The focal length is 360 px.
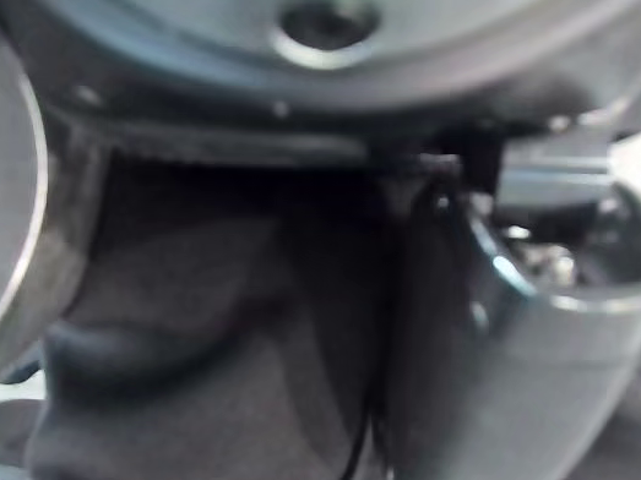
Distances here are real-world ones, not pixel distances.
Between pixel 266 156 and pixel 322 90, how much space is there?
0.067 ft

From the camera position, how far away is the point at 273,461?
0.078m

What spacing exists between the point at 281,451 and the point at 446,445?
3.6 centimetres

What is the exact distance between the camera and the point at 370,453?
8.2 centimetres

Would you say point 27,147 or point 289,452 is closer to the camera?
point 27,147

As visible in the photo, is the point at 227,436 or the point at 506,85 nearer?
the point at 506,85

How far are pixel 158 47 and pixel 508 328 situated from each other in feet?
0.198

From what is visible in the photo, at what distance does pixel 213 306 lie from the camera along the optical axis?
80 millimetres

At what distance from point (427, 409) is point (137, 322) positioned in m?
0.063

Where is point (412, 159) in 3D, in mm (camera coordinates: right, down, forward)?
(17, -15, 69)

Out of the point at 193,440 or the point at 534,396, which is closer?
the point at 534,396

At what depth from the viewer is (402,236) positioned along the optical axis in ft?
0.257

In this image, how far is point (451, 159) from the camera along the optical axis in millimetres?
66

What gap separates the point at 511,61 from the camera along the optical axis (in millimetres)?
49

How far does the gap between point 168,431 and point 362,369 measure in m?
0.045

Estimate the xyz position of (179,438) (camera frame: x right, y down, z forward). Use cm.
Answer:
(-3.1, 4.4, 7.9)

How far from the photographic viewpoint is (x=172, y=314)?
0.263 feet

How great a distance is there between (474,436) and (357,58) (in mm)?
61

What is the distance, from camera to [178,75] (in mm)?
51

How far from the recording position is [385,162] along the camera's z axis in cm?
7.1

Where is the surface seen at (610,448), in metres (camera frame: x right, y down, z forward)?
(0.107, 0.077, 0.135)
